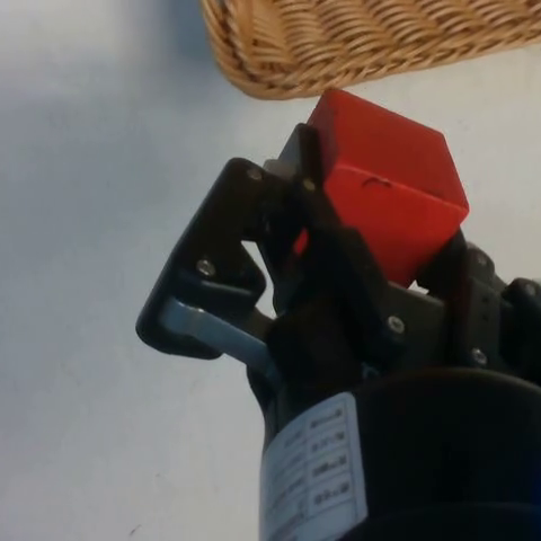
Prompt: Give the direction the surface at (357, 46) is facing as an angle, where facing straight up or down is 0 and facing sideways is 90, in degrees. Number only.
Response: 74

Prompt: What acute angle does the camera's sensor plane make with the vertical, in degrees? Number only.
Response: 50

